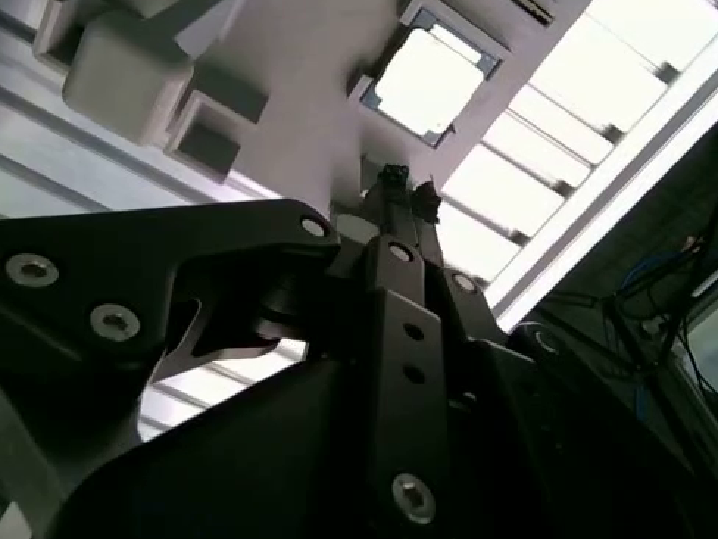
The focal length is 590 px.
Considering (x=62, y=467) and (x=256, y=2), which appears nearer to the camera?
(x=62, y=467)

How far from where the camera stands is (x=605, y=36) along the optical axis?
293 millimetres

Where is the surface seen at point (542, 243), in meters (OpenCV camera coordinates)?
(0.113, -0.016, 0.363)

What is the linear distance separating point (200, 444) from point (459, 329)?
0.197ft

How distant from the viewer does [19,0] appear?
284 millimetres

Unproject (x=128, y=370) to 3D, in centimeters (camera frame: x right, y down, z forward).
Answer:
(-2.8, 1.2, 7.0)

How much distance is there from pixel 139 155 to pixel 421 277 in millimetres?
264

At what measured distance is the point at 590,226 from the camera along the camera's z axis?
13.96 inches

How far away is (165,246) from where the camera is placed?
91mm

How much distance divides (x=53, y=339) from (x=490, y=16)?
10.62 inches

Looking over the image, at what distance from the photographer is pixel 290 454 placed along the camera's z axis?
0.231 ft

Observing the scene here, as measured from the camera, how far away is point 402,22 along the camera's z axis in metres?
0.272

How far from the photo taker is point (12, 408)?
0.223 ft

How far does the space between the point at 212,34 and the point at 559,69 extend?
0.580 ft

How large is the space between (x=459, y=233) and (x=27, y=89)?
25.9cm

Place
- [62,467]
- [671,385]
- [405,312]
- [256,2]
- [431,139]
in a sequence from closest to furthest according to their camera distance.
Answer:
[62,467], [405,312], [256,2], [431,139], [671,385]

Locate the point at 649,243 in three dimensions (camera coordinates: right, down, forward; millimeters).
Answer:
(660, -59, 1328)

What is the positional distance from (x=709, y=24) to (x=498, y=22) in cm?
10.8

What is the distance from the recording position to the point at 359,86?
11.40 inches

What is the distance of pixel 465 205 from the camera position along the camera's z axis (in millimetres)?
348

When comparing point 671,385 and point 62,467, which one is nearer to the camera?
point 62,467

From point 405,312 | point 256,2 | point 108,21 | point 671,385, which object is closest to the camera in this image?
point 405,312
